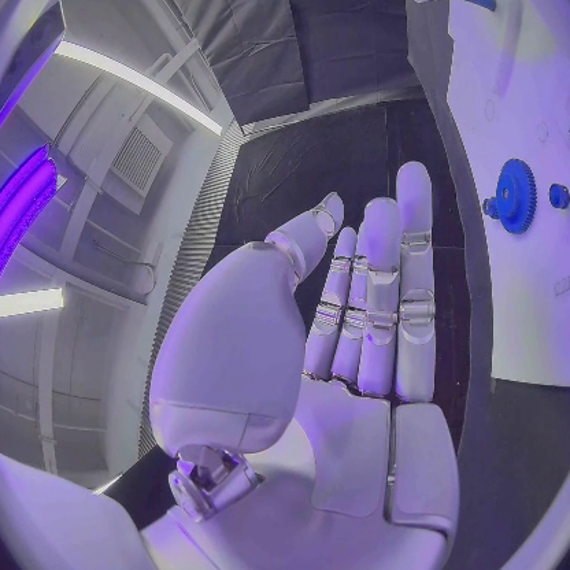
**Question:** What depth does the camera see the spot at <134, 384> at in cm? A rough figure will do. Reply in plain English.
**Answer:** The z-distance from the camera to the spot at <134, 384> is 124 centimetres.

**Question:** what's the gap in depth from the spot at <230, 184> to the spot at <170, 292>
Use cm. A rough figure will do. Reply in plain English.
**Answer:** The camera's distance to the spot at <170, 292> is greater than its distance to the spot at <230, 184> by 20 centimetres.

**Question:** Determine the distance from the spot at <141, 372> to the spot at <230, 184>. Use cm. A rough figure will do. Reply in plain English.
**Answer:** Going straight from the spot at <141, 372> to the spot at <230, 184> covers 148 centimetres.

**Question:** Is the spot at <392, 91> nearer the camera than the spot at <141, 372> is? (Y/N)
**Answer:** Y

